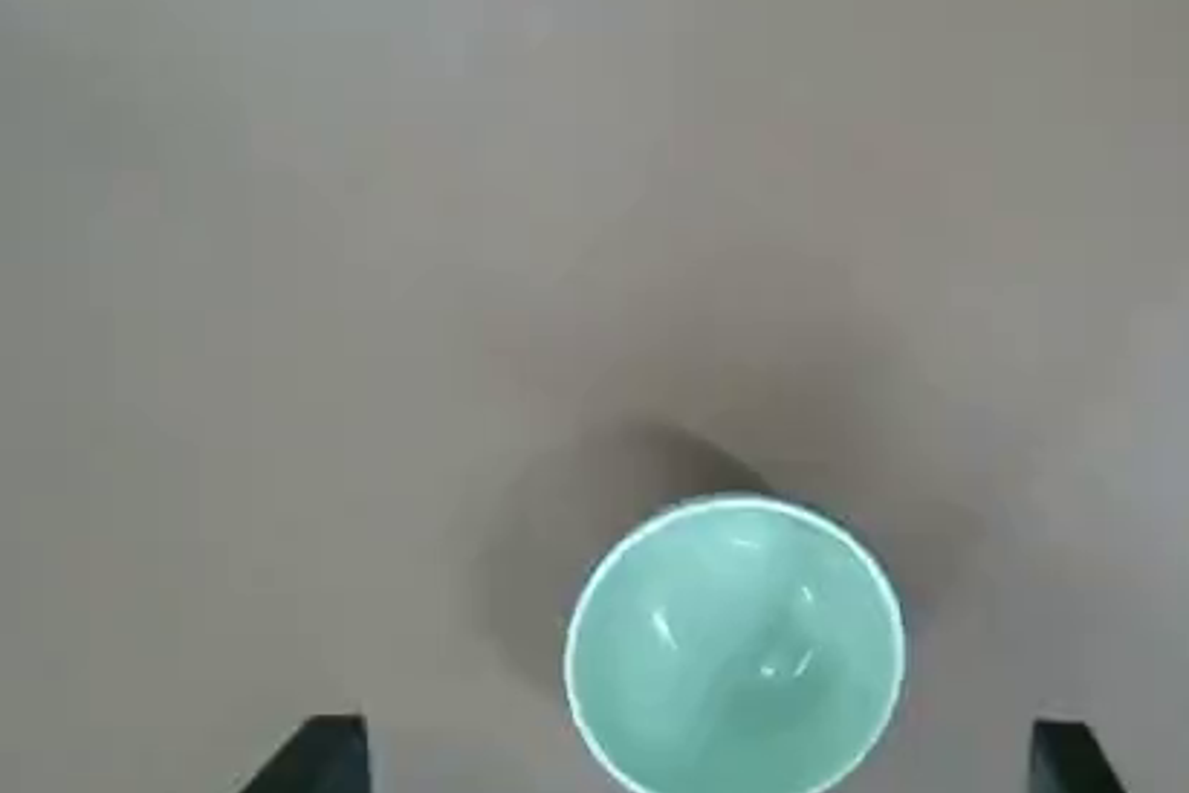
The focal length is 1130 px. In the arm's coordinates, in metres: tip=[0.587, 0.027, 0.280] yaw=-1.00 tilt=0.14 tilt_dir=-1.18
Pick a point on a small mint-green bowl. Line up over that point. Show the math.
Small mint-green bowl: pixel (739, 658)
Where the gripper would land: (653, 394)
Gap right in the picture ≈ 0.030 m
Gap up in the picture ≈ -0.103 m
Picture right, in the arm's axes = (cos(yaw), sin(yaw)) = (cos(-1.00), sin(-1.00)) = (0.540, -0.841)
Picture up, in the arm's axes = (-sin(yaw), cos(yaw)) = (0.841, 0.540)
Move = gap right × picture right + gap up × picture up = 0.030 × (0.540, -0.841) + (-0.103) × (0.841, 0.540) = (-0.070, -0.081) m
Goal = tip + move = (0.587, 0.027) + (-0.070, -0.081) = (0.517, -0.054) m
Length of the move = √((-0.070)² + (-0.081)²) = 0.107 m
Lined up to begin with (within 0.02 m)? 0.107 ≥ 0.02, so no
